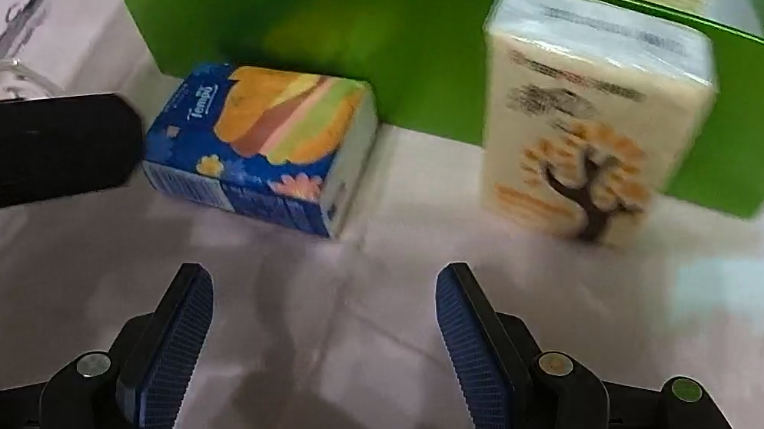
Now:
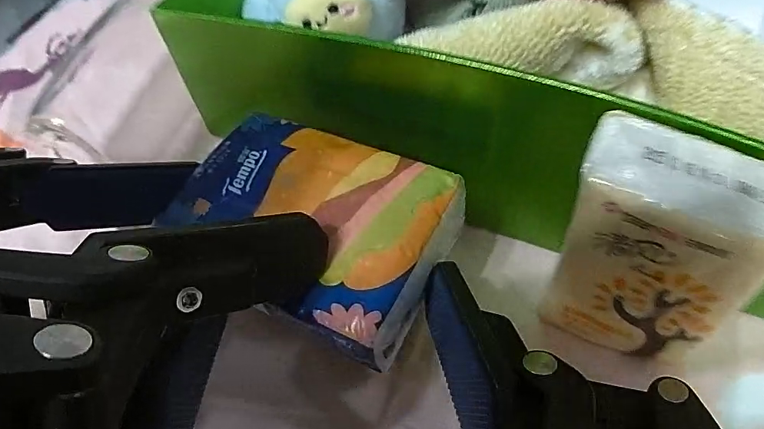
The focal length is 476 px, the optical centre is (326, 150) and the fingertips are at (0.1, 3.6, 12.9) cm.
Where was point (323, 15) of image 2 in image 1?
out of view
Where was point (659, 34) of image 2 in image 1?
out of view
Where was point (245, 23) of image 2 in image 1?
out of view
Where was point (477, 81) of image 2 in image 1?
out of view
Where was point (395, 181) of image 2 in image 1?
[319, 90]
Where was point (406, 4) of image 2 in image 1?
out of view
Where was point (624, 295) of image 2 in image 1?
[552, 161]
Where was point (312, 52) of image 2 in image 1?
out of view
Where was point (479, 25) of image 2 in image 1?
out of view
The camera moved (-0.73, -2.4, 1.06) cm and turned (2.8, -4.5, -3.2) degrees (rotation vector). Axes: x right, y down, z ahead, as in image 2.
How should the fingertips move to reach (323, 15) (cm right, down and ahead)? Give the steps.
Match in image 1: out of view, so can't triangulate
Estimated depth ≈ 14.9 cm
Right of the camera ≈ -0.1 cm
Down from the camera ≈ -4.4 cm
From the fingertips = (right, down, depth) − fingertips = (-0.1, -4.4, 14.9) − (0.1, 3.6, 12.9) = (-0.2, -8.0, 2.0) cm
Between the fingers? no
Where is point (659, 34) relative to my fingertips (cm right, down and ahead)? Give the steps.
Match in image 1: out of view, so can't triangulate
Estimated depth ≈ 11.2 cm
Right of the camera ≈ 9.8 cm
Down from the camera ≈ -3.4 cm
From the fingertips = (right, down, depth) − fingertips = (9.8, -3.4, 11.2) − (0.1, 3.6, 12.9) = (9.7, -7.0, -1.7) cm
Between the fingers? no
